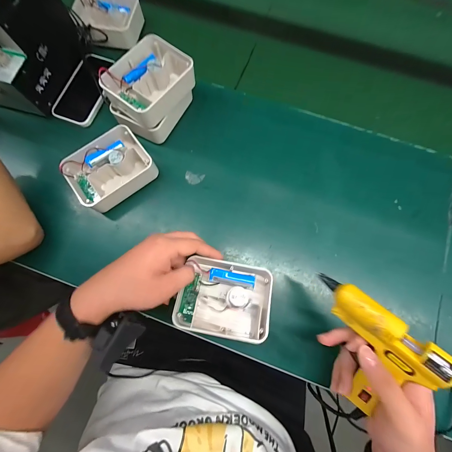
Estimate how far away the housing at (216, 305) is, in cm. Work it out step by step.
Edges: (176, 297), (269, 315)
Actual size: about 13.7 cm
Size in the image = sqrt((269 - 176)^2 + (315 - 297)^2) = 95 px
Focal length: about 220 px
Depth = focal length * actual size / size in the image = 220 * 13.7 / 95 = 31.7 cm
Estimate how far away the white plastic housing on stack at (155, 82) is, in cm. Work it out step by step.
Edges: (119, 110), (180, 50)
Actual size: about 14.0 cm
Size in the image = sqrt((180 - 119)^2 + (110 - 50)^2) = 86 px
Depth = focal length * actual size / size in the image = 220 * 14.0 / 86 = 35.8 cm
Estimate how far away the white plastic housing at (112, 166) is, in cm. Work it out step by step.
Edges: (73, 192), (144, 147)
Actual size: about 14.0 cm
Size in the image = sqrt((144 - 73)^2 + (192 - 147)^2) = 84 px
Depth = focal length * actual size / size in the image = 220 * 14.0 / 84 = 36.7 cm
